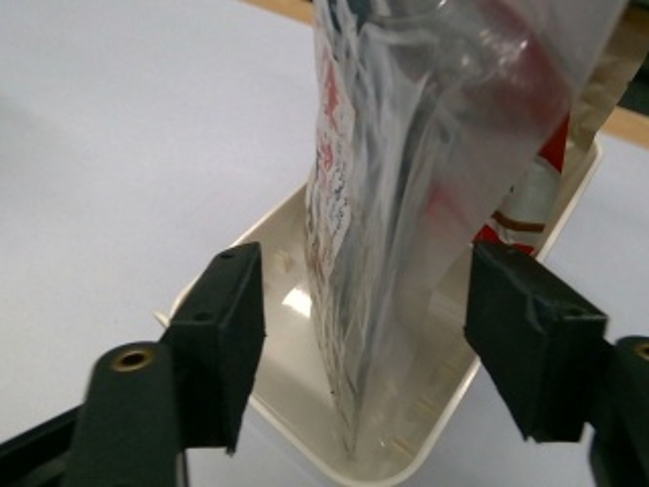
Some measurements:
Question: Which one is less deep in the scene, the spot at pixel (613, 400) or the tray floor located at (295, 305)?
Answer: the spot at pixel (613, 400)

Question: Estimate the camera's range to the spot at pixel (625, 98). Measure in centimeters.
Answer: ~148.1 cm

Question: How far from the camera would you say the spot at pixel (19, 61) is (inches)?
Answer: ~18.3 in

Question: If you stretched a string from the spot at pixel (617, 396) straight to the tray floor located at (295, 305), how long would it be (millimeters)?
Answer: ~232 mm

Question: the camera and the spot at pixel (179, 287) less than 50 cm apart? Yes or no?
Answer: yes

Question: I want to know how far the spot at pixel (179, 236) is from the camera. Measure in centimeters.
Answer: ~32.4 cm

